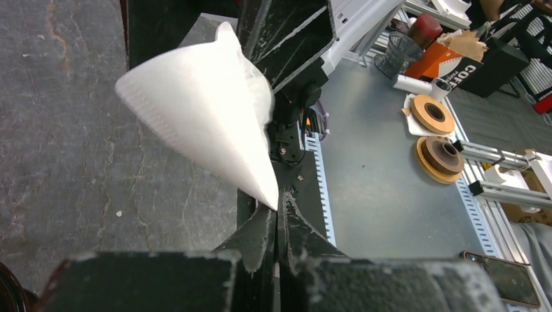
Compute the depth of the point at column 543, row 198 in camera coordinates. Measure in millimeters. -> It's 711 millimeters away.
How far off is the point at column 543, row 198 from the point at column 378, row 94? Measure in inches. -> Straight line: 18.5 inches.
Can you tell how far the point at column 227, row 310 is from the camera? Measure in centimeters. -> Depth: 3.0 centimeters.
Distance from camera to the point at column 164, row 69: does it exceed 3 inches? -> yes
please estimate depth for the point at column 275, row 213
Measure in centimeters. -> Close to 11.1 centimeters.
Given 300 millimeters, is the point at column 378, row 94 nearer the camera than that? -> no
